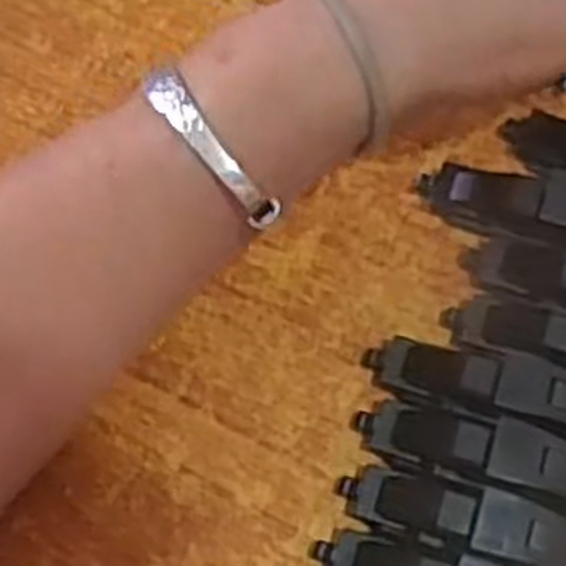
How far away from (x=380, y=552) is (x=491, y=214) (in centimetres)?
11.2

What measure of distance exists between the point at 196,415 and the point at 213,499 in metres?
0.026

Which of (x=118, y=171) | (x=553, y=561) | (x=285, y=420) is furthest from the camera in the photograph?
(x=285, y=420)

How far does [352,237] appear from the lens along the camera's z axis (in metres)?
0.348

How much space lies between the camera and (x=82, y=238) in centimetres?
26.4

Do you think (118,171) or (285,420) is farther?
(285,420)

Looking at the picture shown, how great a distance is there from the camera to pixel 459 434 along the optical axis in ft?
0.998

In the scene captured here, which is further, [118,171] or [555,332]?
[555,332]

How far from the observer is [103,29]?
0.379 m

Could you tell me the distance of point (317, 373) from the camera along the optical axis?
0.332 m

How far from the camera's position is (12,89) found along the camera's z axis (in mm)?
369

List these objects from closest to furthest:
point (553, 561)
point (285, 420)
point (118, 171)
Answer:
point (118, 171), point (553, 561), point (285, 420)

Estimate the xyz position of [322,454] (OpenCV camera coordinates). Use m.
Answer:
(0.012, 0.051, 0.322)

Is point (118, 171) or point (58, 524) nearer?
point (118, 171)

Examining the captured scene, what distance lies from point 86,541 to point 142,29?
176 mm

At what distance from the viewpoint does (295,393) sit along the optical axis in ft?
1.081

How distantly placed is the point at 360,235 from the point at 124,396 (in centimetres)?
9.0

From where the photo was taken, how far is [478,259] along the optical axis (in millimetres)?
342

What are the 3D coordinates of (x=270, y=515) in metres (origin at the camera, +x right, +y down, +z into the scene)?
(-0.004, 0.068, 0.315)

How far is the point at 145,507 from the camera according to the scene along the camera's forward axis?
317 millimetres

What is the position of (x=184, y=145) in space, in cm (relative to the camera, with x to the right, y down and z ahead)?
(-2.4, -3.3, 26.8)

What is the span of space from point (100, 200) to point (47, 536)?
0.353 feet

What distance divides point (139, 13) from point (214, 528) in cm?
18.1
